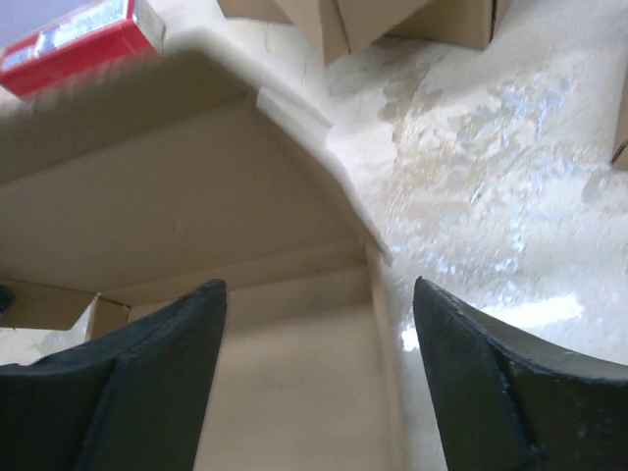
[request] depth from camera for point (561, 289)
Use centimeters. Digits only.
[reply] 21
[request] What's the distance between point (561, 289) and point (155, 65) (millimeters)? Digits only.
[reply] 216
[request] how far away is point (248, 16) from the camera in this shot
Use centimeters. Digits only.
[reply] 37
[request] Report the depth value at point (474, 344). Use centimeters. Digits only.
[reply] 9
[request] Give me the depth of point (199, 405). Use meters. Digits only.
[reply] 0.12
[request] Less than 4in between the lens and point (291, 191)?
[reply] No
